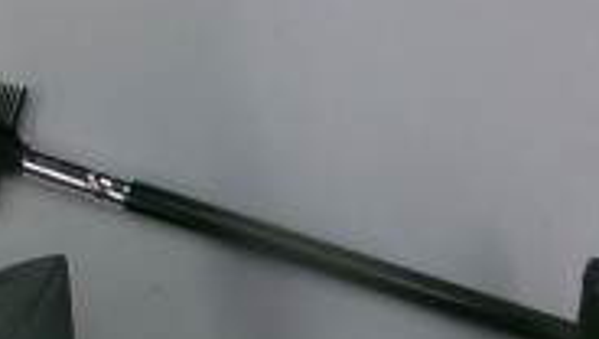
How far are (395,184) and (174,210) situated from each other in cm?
4.1

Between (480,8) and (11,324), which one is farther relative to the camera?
(480,8)

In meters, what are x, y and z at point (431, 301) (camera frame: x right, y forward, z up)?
(0.024, 0.127, -0.024)

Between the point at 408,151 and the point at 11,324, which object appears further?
the point at 408,151

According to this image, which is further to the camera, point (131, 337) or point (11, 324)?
point (131, 337)

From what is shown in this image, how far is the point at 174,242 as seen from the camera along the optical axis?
0.13 m

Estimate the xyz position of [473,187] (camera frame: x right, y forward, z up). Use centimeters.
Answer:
(3.1, 13.0, -0.4)

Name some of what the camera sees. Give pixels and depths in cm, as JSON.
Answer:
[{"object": "brow brush", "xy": [222, 213], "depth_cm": 12.9}]

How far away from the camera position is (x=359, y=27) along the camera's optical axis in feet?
0.44

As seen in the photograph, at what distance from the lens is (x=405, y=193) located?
0.13m

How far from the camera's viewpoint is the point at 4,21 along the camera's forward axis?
0.442 feet

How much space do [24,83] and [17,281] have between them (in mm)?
59

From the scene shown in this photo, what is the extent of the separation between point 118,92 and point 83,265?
3.3 cm

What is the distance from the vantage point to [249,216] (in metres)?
0.13

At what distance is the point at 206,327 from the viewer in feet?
0.43

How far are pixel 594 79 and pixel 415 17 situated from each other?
33 millimetres

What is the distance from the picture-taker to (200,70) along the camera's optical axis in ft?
0.44

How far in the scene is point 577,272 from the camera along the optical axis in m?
0.13
